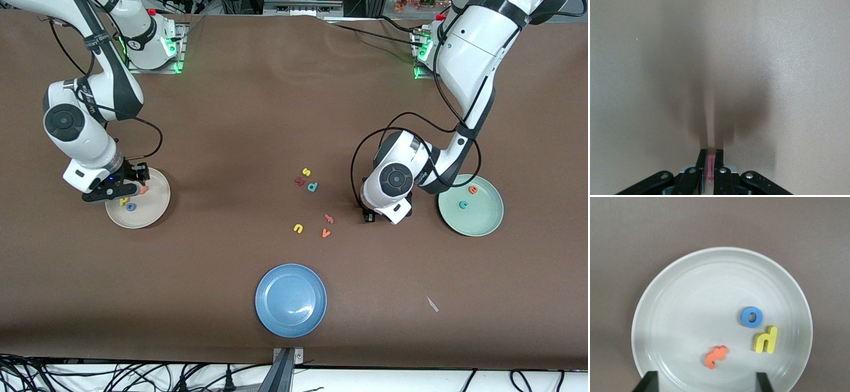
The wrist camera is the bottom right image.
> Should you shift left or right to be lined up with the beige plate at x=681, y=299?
Hmm, left.
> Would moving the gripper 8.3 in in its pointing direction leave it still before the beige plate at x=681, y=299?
no
